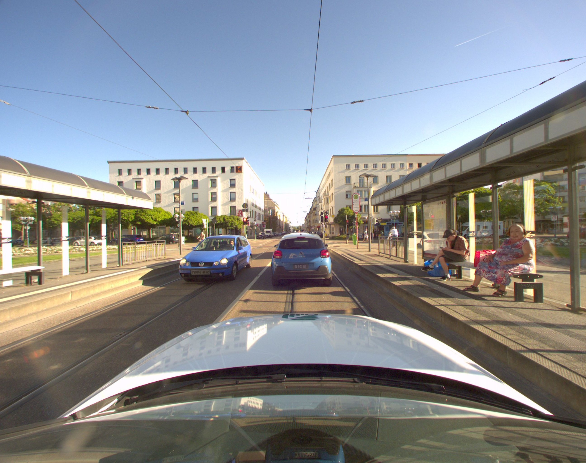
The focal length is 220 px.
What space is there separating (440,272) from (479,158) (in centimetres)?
328

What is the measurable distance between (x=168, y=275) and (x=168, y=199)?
157 ft

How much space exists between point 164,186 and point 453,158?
55.8 metres

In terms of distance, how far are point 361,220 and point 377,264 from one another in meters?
33.4

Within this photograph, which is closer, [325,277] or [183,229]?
[325,277]

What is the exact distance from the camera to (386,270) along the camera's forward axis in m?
6.38

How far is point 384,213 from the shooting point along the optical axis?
48.3 m

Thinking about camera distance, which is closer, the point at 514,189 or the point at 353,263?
the point at 353,263

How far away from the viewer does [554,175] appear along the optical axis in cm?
5675

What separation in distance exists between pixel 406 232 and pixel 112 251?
23255mm

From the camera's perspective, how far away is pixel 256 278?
23.3ft

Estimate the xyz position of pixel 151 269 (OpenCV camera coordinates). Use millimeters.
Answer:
(-4939, 1324, 7440)

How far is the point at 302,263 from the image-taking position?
5908 mm

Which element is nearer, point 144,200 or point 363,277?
point 363,277

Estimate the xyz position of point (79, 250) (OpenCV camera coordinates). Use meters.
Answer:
(-19.90, 1.84, 20.04)

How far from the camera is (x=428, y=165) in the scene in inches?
197

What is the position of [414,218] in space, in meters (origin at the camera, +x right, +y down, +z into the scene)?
(4.29, -0.42, 8.03)

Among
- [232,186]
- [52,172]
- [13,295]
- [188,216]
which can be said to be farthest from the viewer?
[232,186]

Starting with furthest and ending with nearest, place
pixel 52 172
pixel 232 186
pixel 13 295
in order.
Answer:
pixel 232 186 → pixel 52 172 → pixel 13 295

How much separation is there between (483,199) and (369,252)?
121 feet

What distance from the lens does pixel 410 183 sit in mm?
5563

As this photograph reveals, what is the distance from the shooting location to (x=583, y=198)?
53896mm

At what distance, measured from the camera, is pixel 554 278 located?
6.03 m
